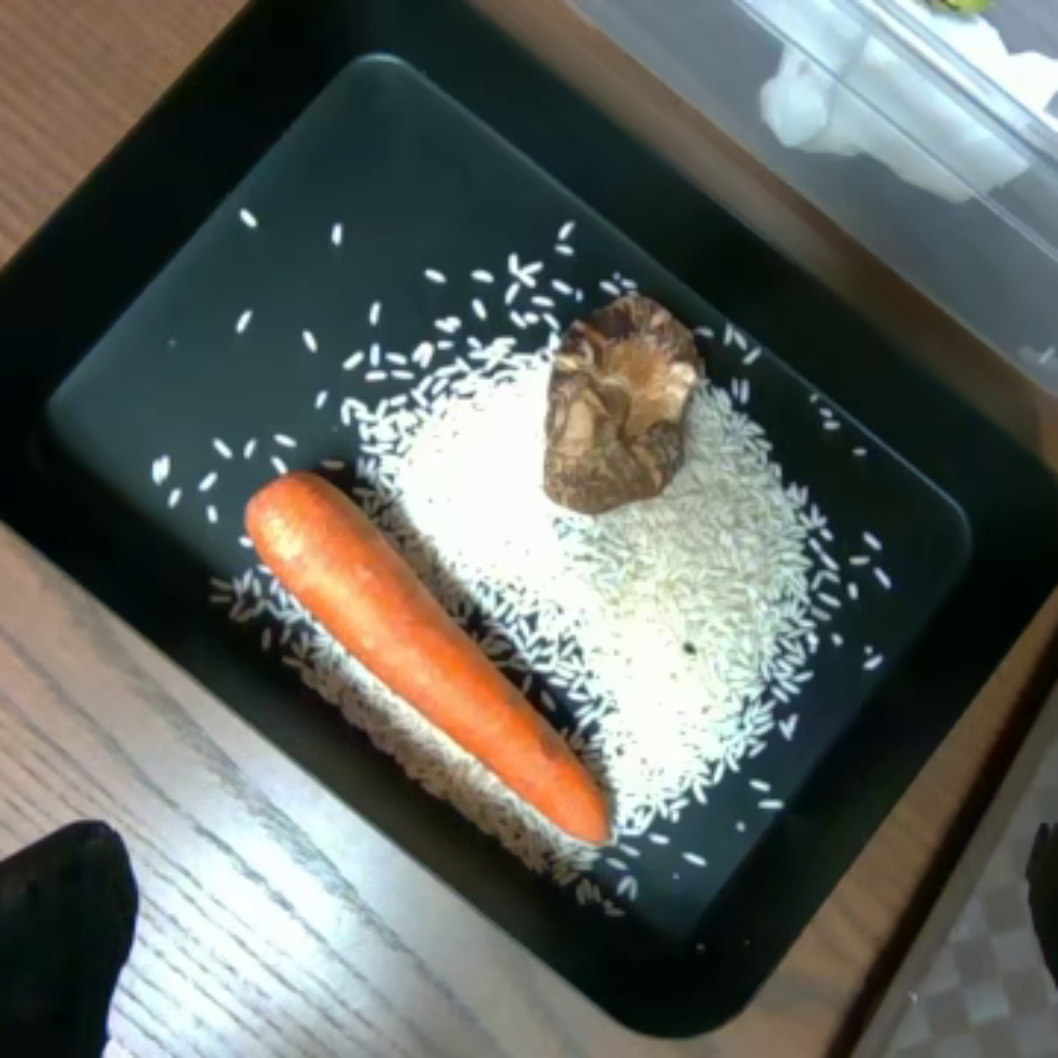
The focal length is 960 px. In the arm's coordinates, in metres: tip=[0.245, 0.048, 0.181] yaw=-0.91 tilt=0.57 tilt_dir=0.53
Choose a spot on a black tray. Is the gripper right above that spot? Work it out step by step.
Black tray: pixel (360, 116)
Where the gripper would land: (531, 717)
Error right in the image ≈ -0.055 m
Error up in the image ≈ 0.182 m
Image right, in the arm's axes = (cos(yaw), sin(yaw)) = (cos(-0.91), sin(-0.91)) = (0.614, -0.790)
Image up, in the arm's axes = (-sin(yaw), cos(yaw)) = (0.790, 0.614)
Move = error right × image right + error up × image up = -0.055 × (0.614, -0.790) + 0.182 × (0.790, 0.614) = (0.110, 0.155) m
Goal = tip + move = (0.245, 0.048) + (0.110, 0.155) = (0.355, 0.203) m
Distance to move = √(0.110² + 0.155²) = 0.190 m
Lined up (within 0.02 m)? 0.190 ≥ 0.02, so no
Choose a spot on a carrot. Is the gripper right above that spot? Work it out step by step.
Carrot: pixel (327, 553)
Where the gripper would land: (531, 717)
Error right in the image ≈ -0.055 m
Error up in the image ≈ 0.044 m
Image right, in the arm's axes = (cos(yaw), sin(yaw)) = (cos(-0.91), sin(-0.91)) = (0.614, -0.790)
Image up, in the arm's axes = (-sin(yaw), cos(yaw)) = (0.790, 0.614)
Move = error right × image right + error up × image up = -0.055 × (0.614, -0.790) + 0.044 × (0.790, 0.614) = (0.001, 0.070) m
Goal = tip + move = (0.245, 0.048) + (0.001, 0.070) = (0.246, 0.118) m
Distance to move = √(0.001² + 0.070²) = 0.070 m
Lined up (within 0.02 m)? 0.070 ≥ 0.02, so no
